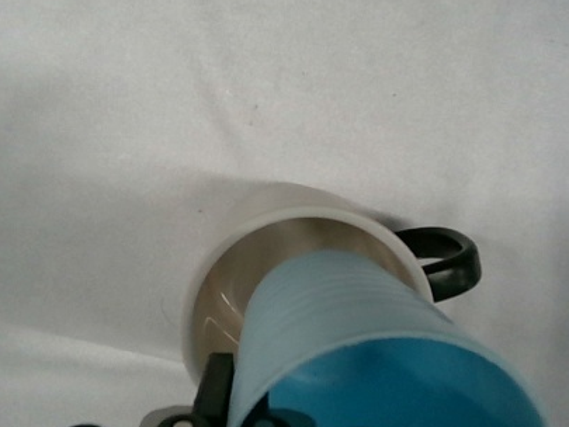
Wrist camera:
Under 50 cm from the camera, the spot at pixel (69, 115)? Yes
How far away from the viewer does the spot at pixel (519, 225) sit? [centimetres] 29.0 cm
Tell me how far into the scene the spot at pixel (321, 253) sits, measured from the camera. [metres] 0.211 m
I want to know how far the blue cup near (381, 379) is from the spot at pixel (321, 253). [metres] 0.050 m
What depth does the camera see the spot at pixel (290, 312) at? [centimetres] 15.0 cm
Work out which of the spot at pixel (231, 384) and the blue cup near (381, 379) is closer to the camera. The spot at pixel (231, 384)
